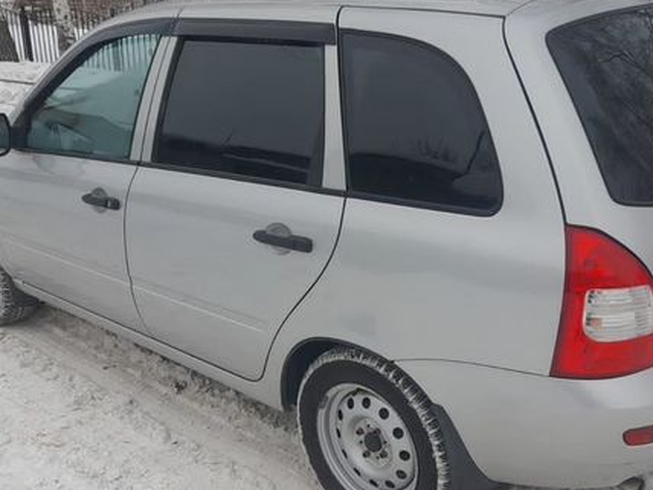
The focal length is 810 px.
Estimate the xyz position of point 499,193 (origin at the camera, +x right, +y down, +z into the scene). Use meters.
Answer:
(0.52, -0.15, 2.41)

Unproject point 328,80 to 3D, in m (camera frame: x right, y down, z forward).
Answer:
(0.01, -0.57, 2.87)

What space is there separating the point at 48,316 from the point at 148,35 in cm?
217

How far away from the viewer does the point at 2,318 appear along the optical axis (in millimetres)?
4815

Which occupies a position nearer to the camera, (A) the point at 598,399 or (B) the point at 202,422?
(A) the point at 598,399

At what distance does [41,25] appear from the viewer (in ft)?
66.8

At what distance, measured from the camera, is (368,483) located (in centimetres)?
304

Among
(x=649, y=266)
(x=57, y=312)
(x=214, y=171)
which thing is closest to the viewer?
(x=649, y=266)

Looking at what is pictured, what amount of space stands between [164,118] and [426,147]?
4.35ft

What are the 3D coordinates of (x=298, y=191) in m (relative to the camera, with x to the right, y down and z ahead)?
(-0.10, -0.19, 2.92)

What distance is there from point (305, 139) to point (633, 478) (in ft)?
5.40

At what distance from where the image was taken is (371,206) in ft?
8.84

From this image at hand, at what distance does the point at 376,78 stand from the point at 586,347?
3.70ft

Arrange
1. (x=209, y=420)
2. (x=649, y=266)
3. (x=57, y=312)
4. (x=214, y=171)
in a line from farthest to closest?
(x=57, y=312) > (x=209, y=420) > (x=214, y=171) > (x=649, y=266)

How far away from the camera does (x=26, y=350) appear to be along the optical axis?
180 inches

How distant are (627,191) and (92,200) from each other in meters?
2.38

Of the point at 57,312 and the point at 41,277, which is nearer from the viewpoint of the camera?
the point at 41,277

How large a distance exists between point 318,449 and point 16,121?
2369 mm

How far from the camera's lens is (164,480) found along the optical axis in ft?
11.1

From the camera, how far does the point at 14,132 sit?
166 inches

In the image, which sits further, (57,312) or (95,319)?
(57,312)

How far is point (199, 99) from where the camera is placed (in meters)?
3.33

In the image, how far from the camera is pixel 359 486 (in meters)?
3.06
